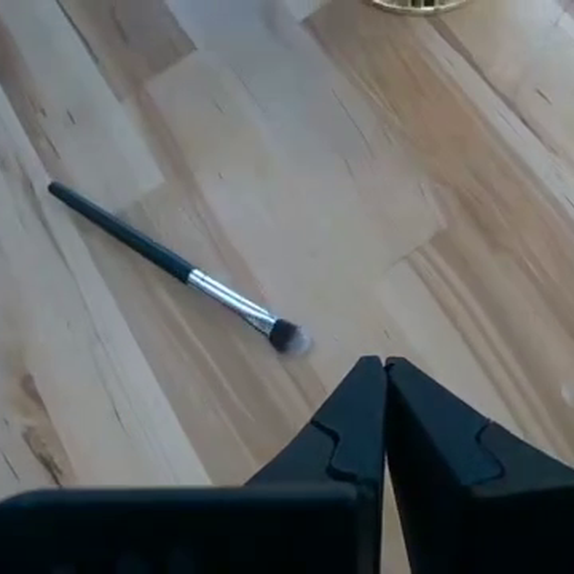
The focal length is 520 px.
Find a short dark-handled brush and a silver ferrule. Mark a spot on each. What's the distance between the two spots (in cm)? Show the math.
Short dark-handled brush: at (287, 337), depth ≈ 19.5 cm
Silver ferrule: at (247, 310), depth ≈ 20.0 cm
Difference in the image plane ≈ 1.9 cm
Depth difference = 20.0 - 19.5 = 0.5 cm
Total distance = sqrt(difference in the image plane^2 + depth difference^2) = sqrt(1.9^2 + 0.5^2) = 2.0 cm
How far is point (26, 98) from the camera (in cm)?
24.2
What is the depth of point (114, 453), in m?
0.193
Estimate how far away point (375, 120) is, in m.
0.213
